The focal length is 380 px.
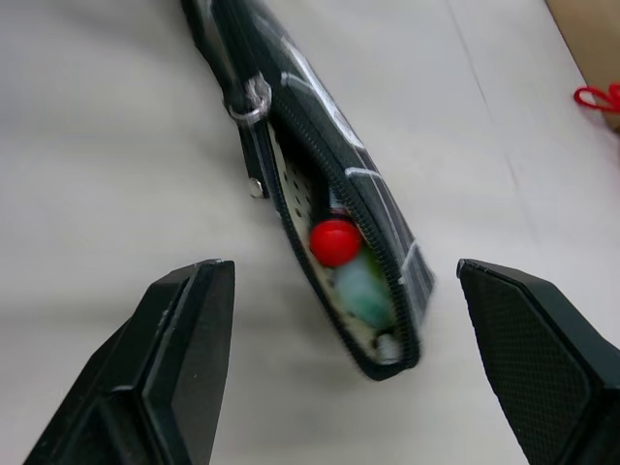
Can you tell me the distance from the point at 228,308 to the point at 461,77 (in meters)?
0.335

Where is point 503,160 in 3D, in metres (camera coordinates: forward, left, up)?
(0.324, -0.169, 0.061)

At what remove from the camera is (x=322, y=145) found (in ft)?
0.484

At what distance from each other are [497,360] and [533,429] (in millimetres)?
16

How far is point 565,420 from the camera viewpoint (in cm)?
6.4

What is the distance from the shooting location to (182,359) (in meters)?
0.063

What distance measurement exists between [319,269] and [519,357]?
0.092 metres

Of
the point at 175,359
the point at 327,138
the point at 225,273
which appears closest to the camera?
the point at 175,359

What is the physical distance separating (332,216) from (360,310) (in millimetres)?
40

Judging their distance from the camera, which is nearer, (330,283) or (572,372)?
(572,372)

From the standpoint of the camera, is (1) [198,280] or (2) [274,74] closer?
(1) [198,280]

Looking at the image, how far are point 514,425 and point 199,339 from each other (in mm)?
66

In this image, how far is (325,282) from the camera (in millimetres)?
160

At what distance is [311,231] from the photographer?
15.9 centimetres

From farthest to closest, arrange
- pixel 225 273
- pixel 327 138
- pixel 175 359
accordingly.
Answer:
pixel 327 138 → pixel 225 273 → pixel 175 359

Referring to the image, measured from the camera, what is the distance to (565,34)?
443 millimetres

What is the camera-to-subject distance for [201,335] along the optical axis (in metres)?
0.072

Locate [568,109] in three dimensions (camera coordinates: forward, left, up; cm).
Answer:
(40.6, -28.3, 13.1)

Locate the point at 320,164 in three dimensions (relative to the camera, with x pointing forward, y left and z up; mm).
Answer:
(149, -6, 26)

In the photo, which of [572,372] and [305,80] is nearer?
[572,372]

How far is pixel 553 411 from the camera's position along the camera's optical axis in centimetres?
6.6

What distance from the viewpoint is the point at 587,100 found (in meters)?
0.410

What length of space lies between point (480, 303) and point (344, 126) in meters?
0.097
